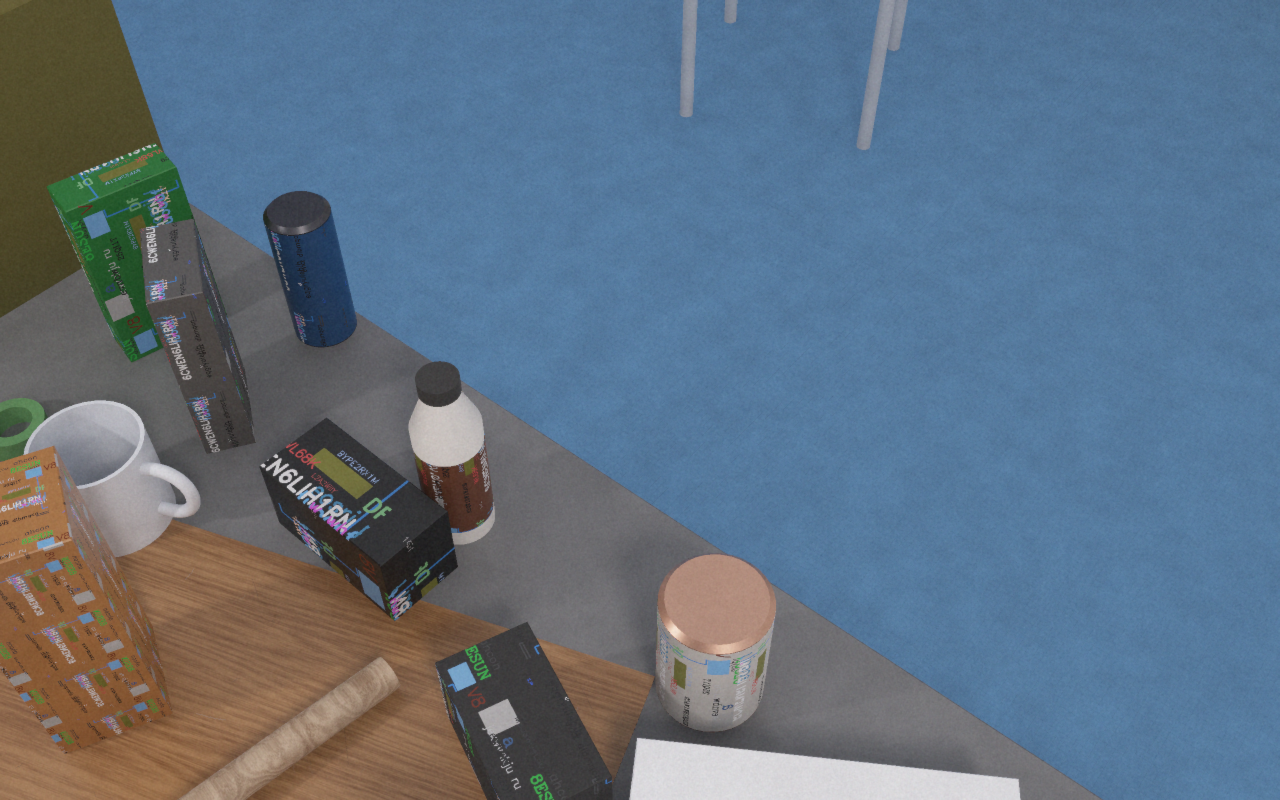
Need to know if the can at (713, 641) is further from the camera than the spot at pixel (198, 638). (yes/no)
No

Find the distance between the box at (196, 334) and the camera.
35.6 inches

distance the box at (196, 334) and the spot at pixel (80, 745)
11.4 inches

